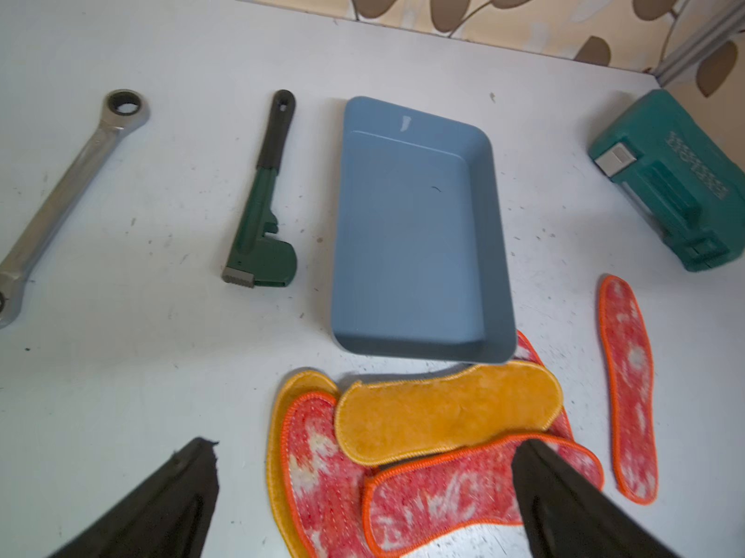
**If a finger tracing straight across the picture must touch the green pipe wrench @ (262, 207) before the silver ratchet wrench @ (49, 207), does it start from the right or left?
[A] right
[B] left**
A

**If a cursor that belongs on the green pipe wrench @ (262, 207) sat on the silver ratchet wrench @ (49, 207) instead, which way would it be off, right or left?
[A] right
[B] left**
B

